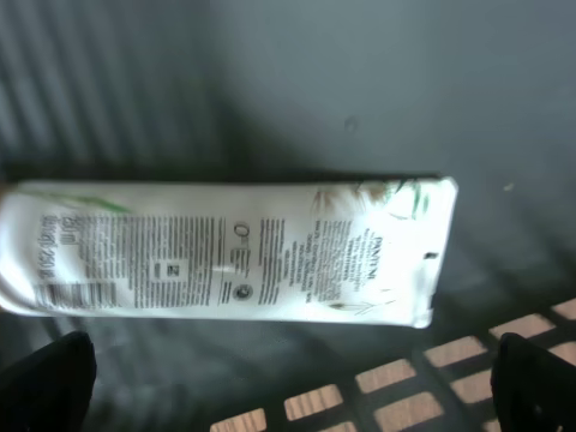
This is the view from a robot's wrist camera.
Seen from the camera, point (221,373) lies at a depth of 19.3 centimetres.
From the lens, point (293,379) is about 19.4 centimetres away.
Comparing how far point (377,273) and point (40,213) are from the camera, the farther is point (377,273).
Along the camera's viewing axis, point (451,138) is 19.5 centimetres out.
